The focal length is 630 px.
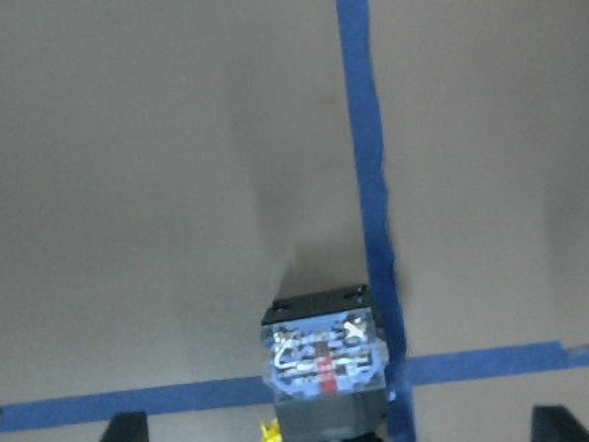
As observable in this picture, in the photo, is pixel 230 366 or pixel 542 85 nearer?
pixel 542 85

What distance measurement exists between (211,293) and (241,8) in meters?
0.09

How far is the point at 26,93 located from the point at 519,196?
16.1 centimetres

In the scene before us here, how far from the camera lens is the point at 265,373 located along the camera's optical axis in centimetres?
18.2

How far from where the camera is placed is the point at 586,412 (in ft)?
0.67

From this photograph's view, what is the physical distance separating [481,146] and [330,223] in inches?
2.08

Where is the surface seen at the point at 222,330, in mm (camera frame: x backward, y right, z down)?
(-209, -24, 36)

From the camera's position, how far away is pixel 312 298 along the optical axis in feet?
0.65

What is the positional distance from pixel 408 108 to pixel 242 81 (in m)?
0.05

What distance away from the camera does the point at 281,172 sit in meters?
0.20

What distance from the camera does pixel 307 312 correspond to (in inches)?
7.20

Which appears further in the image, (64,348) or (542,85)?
(64,348)

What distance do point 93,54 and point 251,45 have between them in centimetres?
5.1

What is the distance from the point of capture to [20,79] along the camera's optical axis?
200 mm

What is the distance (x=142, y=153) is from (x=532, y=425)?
0.447 feet

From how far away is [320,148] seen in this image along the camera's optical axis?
0.649 ft

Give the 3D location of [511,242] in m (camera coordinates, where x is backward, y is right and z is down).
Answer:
(-0.199, 0.068, 0.007)

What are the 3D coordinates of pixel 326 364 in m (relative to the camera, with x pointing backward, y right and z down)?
(-0.178, 0.009, 0.040)

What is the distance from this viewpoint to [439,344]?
0.20 metres

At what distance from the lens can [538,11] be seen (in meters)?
0.19
